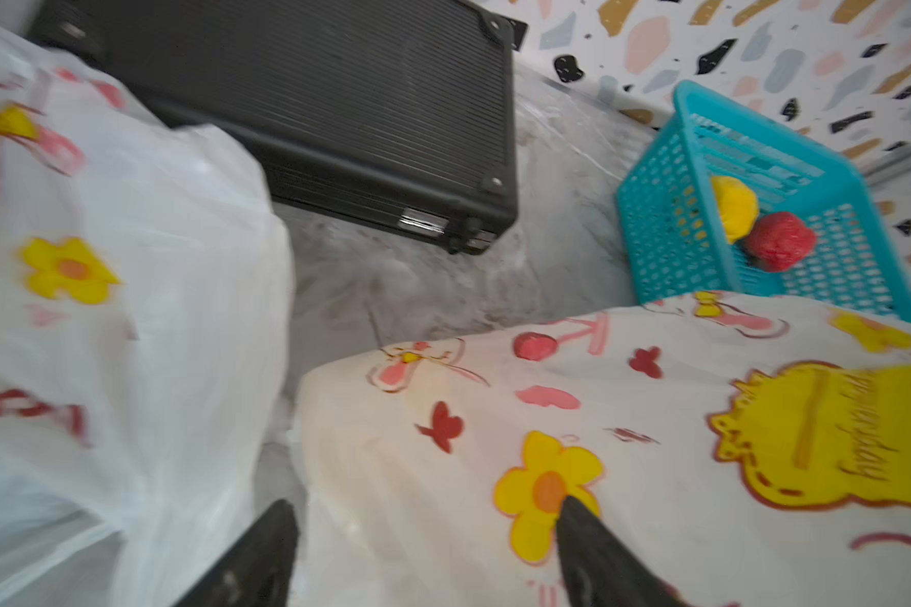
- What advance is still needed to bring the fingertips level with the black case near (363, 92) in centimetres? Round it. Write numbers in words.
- twenty centimetres
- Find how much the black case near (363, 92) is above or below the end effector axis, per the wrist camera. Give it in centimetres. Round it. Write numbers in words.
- up by eleven centimetres
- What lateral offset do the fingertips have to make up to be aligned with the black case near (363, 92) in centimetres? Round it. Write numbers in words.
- left by four centimetres
